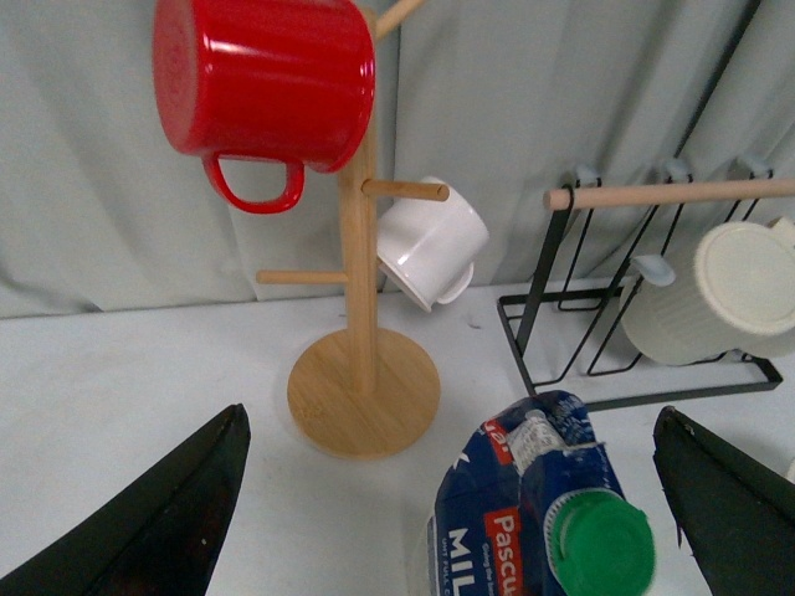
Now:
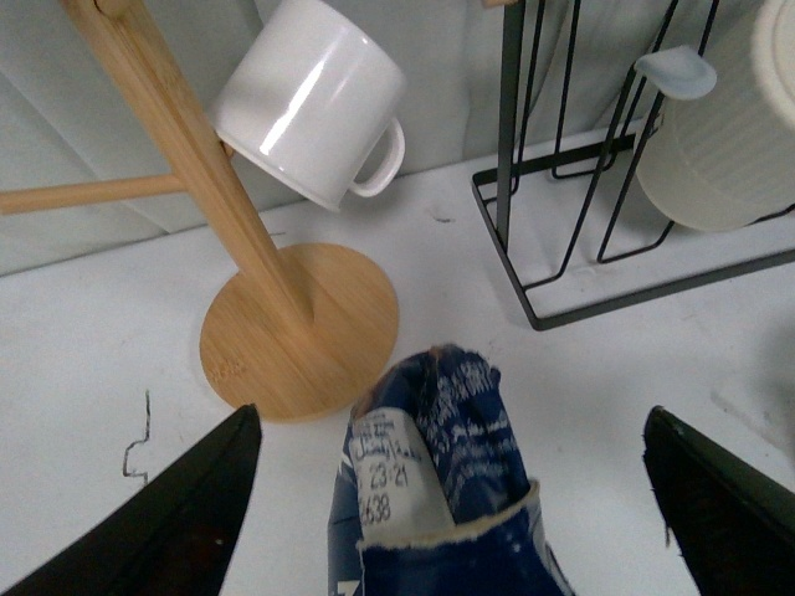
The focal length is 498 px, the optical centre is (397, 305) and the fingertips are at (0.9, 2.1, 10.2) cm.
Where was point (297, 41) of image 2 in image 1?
[432, 206]
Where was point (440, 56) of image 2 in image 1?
[498, 218]
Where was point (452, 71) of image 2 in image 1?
[502, 227]
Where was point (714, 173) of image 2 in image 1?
[671, 327]
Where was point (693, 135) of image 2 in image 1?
[659, 302]
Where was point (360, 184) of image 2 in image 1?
[441, 295]
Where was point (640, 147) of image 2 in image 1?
[627, 302]
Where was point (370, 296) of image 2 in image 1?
[421, 374]
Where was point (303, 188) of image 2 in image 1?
[419, 293]
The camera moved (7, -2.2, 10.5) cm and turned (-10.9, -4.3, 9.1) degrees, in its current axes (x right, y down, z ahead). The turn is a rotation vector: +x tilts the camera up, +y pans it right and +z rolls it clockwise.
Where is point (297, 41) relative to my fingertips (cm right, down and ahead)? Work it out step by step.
In image 1: (432, 206)
Lens distortion: small
Without the rotation = (432, 206) rotated by (10.9, 4.3, -9.1) degrees = (448, 94)
Shift in x = 448 - 297 = 151 px
Pixels from centre = 448 - 397 = 51 px
Depth = (focal length × move right - pixels from centre × move ahead) / shift = (498 × 7 - 51 × 10.5) / 151 = (3486 - 535.5) / 151 = 2950.5 / 151 = 19.5 cm
Right of the camera ≈ -4.0 cm
Down from the camera ≈ -10.5 cm
From the fingertips = (right, down, depth) - fingertips = (-4.0, -10.5, 19.5) - (0.9, 2.1, 10.2) = (-4.9, -12.6, 9.3) cm
Would closing now pinch that exact spot? no
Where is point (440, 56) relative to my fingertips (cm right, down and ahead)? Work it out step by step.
In image 1: (498, 218)
Lens distortion: small
Without the rotation = (498, 218) rotated by (10.9, 4.3, -9.1) degrees = (520, 94)
Shift in x = 520 - 440 = 80 px
Pixels from centre = 520 - 397 = 123 px
Depth = (focal length × move right - pixels from centre × move ahead) / shift = (498 × 7 - 123 × 10.5) / 80 = (3486 - 1291.5) / 80 = 2194.5 / 80 = 27.4 cm
Right of the camera ≈ 2.4 cm
Down from the camera ≈ -13.8 cm
From the fingertips = (right, down, depth) - fingertips = (2.4, -13.8, 27.4) - (0.9, 2.1, 10.2) = (1.5, -15.9, 17.2) cm
Would closing now pinch that exact spot? no
